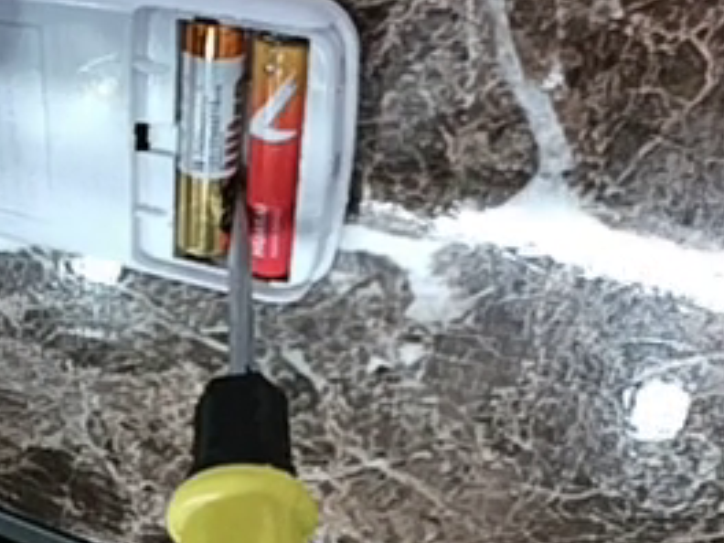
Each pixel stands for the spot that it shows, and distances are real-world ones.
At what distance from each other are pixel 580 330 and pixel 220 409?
74mm

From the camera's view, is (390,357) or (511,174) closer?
(511,174)

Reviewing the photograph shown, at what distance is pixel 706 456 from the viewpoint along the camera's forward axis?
171 mm

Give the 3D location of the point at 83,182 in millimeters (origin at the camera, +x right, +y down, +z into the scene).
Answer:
(-48, -16, 157)

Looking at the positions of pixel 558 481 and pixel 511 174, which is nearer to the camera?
pixel 511 174

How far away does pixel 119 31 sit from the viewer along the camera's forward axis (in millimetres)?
143

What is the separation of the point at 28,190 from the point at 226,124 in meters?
0.04

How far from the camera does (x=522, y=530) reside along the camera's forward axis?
0.19 metres

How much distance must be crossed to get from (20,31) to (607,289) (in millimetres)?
110

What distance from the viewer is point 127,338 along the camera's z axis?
19.2cm

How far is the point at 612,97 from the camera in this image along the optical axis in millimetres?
149

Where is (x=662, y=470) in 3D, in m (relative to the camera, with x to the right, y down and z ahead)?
(0.059, 0.038, 0.174)

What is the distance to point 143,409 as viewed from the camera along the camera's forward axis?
19.9 cm

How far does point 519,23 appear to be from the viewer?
0.15 meters

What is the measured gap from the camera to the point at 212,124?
14.9cm

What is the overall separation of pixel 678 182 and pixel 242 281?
0.07 metres

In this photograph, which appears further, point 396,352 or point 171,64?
point 396,352

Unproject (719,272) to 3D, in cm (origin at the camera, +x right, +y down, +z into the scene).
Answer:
(6.2, 0.0, 15.6)

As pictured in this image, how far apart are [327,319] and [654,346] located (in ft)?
0.20

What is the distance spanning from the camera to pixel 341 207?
158mm

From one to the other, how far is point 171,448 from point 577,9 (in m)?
0.12
